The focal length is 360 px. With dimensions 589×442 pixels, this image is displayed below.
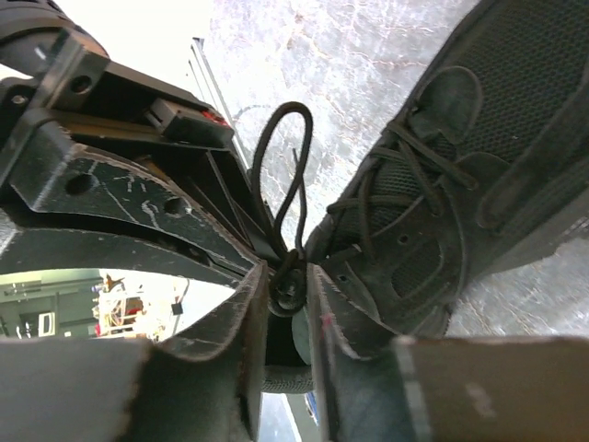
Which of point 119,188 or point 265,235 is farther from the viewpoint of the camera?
point 265,235

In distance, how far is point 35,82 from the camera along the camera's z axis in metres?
0.098

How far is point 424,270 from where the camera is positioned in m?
0.148

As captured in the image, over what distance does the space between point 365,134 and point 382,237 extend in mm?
163

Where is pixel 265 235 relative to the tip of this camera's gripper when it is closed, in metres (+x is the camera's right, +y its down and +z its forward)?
(-0.011, -0.014, 0.027)

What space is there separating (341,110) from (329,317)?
0.249m

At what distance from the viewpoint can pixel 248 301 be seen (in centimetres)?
10.3

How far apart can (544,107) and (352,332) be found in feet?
0.329

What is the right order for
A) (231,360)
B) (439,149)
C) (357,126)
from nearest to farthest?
(231,360) → (439,149) → (357,126)

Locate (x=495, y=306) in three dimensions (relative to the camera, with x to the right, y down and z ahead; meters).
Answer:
(0.114, 0.047, 0.201)

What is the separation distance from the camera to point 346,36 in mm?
296

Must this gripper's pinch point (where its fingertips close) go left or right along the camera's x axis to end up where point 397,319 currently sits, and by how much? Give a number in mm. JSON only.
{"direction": "right", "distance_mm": 50}

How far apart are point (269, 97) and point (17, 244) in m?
0.359

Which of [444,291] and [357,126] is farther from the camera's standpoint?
[357,126]

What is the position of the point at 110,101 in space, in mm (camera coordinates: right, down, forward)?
(-64, -42, 126)

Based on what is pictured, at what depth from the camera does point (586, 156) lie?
121 mm

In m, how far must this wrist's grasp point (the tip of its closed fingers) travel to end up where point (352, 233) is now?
0.031

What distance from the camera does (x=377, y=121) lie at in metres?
0.272

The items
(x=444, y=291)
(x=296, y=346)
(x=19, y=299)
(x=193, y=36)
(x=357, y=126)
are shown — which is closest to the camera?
(x=444, y=291)

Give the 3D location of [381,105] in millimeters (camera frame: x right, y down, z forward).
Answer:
(66, -87, 267)

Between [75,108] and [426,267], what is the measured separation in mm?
136

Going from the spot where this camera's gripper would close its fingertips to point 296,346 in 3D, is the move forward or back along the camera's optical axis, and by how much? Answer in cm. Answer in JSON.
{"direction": "forward", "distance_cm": 11.0}

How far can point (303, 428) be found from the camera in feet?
1.287

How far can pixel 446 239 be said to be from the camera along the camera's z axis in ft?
0.457

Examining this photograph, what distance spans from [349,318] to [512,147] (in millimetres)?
86

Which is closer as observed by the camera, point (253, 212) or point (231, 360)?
point (231, 360)

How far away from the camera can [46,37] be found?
12.9cm
